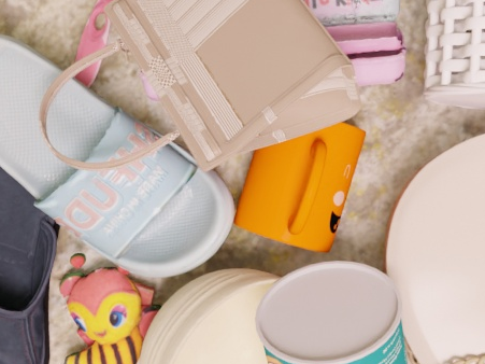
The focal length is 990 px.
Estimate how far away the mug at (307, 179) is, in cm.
73.2
